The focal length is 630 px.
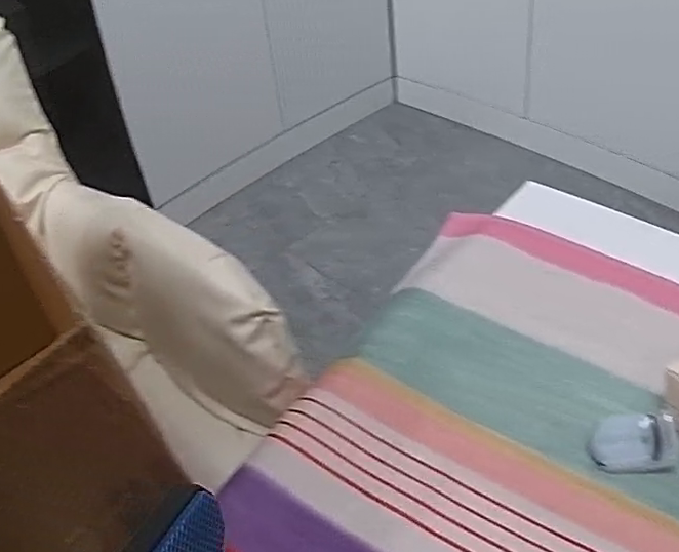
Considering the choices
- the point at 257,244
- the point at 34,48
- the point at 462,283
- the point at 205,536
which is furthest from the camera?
the point at 257,244

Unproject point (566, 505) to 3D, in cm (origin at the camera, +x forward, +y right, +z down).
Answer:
(33.8, 13.0, 13.6)

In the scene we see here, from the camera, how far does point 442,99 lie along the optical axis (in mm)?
1570

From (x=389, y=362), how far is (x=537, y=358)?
0.105 meters

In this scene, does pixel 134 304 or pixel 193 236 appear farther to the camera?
pixel 134 304

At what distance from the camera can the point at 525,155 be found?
1.424m

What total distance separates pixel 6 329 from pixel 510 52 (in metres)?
1.185

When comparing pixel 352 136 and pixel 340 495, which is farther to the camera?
pixel 352 136

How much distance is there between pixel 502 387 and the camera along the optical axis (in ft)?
1.343

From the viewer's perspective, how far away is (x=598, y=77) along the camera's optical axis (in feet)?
3.880

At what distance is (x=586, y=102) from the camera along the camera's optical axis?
4.079ft

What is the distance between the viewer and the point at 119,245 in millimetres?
493

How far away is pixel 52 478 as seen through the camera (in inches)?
11.26

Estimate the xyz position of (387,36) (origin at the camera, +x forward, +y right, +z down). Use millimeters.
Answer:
(1576, 104, -627)

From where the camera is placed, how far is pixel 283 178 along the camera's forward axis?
1497 mm

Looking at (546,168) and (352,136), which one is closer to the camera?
(546,168)

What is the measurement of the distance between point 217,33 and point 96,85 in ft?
0.928

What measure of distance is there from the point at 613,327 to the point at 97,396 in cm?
35.1

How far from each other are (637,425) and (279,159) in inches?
50.40

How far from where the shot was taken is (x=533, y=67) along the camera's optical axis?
1296mm

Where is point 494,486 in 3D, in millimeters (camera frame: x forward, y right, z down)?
(357, 90, 127)

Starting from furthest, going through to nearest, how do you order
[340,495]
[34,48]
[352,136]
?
1. [352,136]
2. [34,48]
3. [340,495]

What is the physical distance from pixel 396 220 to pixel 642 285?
0.872 meters
